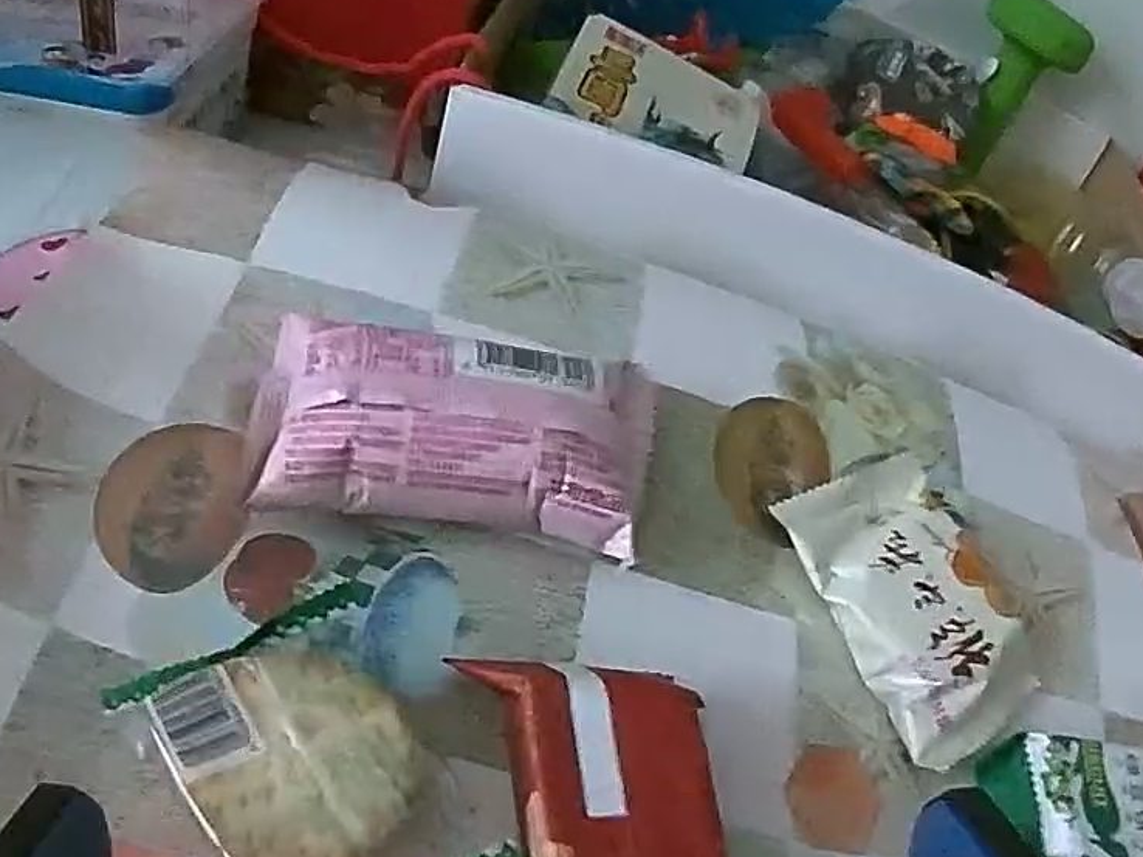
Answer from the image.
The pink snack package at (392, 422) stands four centimetres high.
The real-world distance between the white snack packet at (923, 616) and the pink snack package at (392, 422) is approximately fifteen centimetres.
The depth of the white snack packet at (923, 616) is twenty-five centimetres.
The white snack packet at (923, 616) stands two centimetres high.
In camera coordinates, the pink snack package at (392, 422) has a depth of twenty-two centimetres.
